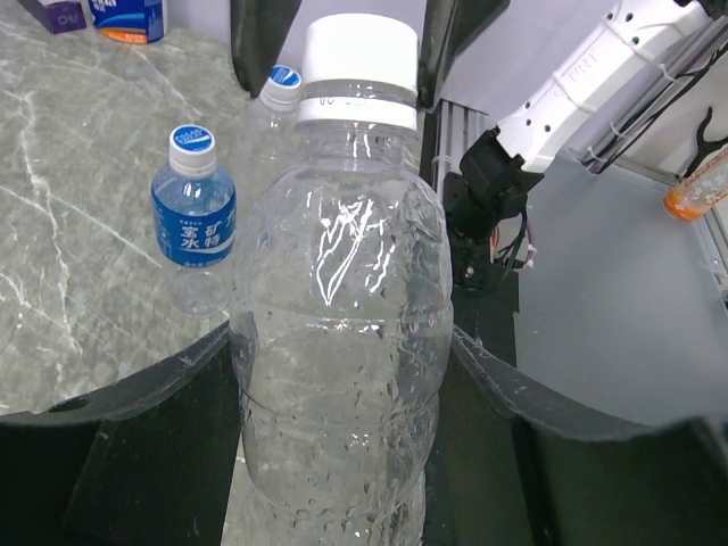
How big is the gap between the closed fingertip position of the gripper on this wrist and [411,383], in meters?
0.05

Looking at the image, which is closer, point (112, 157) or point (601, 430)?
point (601, 430)

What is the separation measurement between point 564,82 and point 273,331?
45.5cm

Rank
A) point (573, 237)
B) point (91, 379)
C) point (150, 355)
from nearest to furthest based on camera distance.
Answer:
point (91, 379) < point (150, 355) < point (573, 237)

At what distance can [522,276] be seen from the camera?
0.61m

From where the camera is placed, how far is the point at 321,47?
0.10 m

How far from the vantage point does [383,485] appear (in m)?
0.11

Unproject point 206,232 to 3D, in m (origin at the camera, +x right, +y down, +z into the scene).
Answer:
(-0.119, -0.033, 0.340)

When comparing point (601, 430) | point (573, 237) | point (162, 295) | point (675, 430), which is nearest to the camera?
point (675, 430)

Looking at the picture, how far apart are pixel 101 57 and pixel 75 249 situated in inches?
12.87

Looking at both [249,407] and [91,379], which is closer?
[249,407]

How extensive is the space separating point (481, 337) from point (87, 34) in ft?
2.25

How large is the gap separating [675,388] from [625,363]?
75 mm

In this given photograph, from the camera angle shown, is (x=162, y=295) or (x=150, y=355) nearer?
(x=150, y=355)

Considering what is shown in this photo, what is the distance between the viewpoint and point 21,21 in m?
0.60

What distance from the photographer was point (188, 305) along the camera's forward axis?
1.458 feet

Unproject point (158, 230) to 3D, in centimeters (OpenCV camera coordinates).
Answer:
(-16.2, -3.6, 35.3)

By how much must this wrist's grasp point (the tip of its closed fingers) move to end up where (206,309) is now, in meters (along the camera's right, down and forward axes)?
(-0.153, 0.017, 0.302)

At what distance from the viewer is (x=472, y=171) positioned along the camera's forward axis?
1.737ft

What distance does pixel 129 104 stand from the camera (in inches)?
22.82

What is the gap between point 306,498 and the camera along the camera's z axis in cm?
10.6

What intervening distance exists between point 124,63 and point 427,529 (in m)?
0.69

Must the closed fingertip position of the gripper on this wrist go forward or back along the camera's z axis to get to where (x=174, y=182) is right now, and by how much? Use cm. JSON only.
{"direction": "forward", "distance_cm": 16.4}

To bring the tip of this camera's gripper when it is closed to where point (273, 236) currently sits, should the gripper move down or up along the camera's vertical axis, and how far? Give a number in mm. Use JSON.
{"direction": "up", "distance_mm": 27}

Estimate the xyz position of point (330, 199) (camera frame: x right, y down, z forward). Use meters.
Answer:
(-0.007, -0.017, 0.102)

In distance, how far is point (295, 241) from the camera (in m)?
0.10

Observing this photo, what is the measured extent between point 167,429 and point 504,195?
0.49 meters
